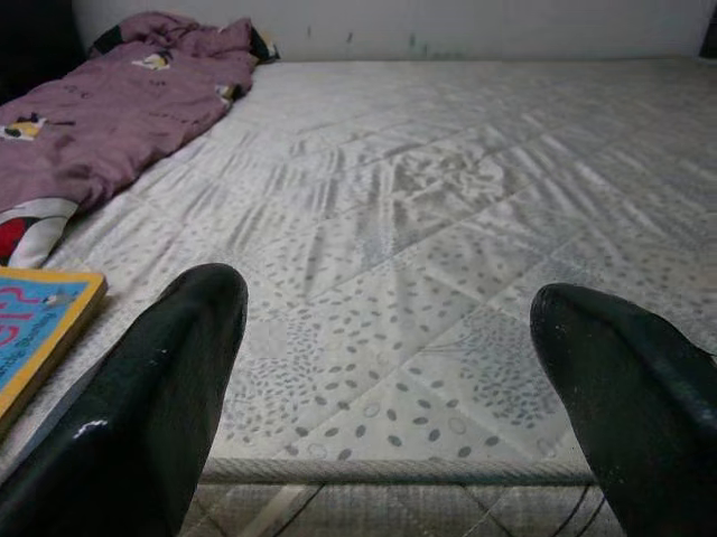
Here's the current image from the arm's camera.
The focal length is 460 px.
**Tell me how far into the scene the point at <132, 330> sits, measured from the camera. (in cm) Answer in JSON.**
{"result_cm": 7.0}

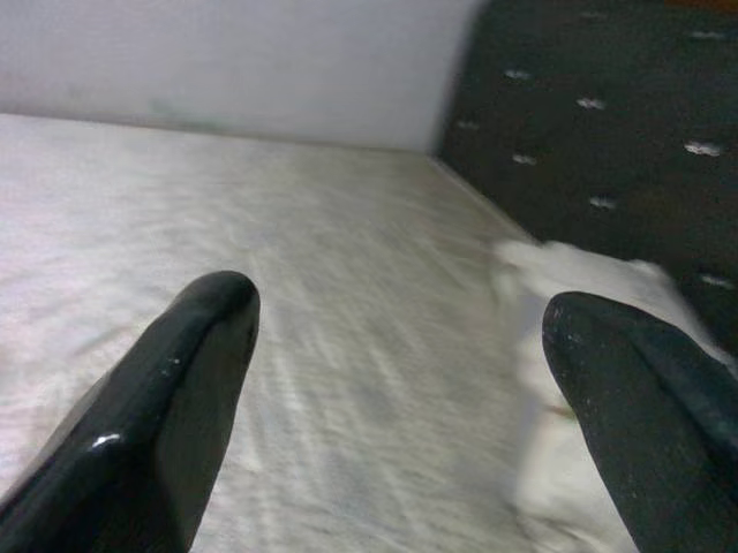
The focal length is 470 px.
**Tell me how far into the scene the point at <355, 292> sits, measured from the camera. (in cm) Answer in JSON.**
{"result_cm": 83.9}

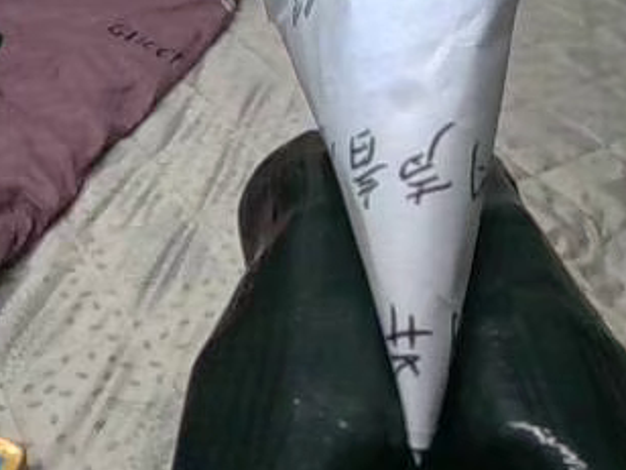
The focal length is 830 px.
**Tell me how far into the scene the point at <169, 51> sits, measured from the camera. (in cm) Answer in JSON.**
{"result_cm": 88.0}

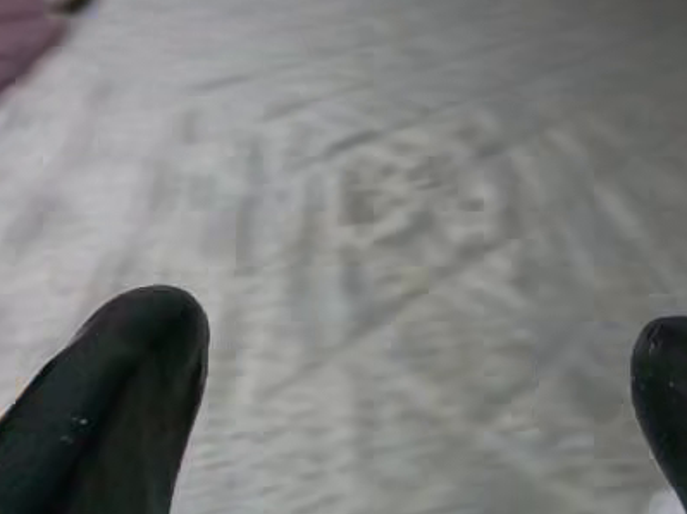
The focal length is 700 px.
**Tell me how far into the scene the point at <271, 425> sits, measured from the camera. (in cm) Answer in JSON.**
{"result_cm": 37.4}

